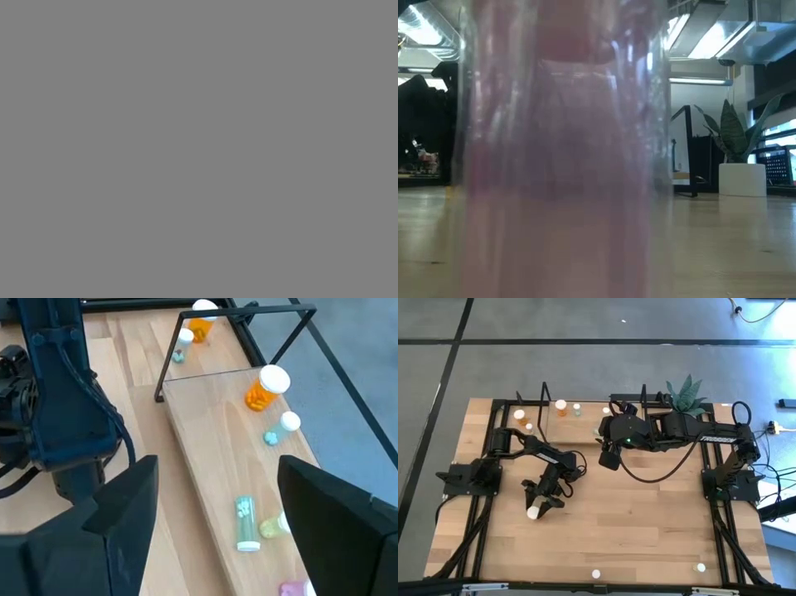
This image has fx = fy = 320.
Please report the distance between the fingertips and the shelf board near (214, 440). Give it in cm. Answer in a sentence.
Measured from the fingertips, the shelf board near (214, 440) is 34.5 centimetres away.
